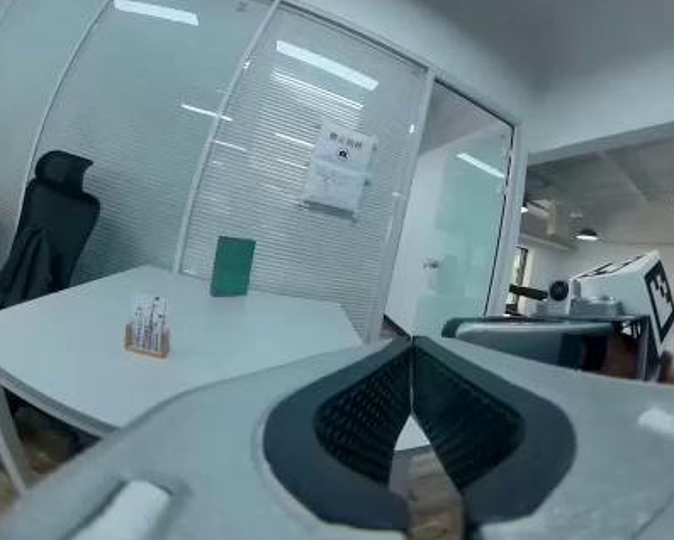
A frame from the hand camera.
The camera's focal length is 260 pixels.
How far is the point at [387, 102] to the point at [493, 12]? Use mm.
1653

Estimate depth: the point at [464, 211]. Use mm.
1649

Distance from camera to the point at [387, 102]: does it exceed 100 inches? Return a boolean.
false

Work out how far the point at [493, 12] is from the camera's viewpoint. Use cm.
129.6

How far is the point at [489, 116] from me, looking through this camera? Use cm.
157.6

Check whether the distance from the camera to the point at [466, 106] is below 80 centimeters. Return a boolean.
false

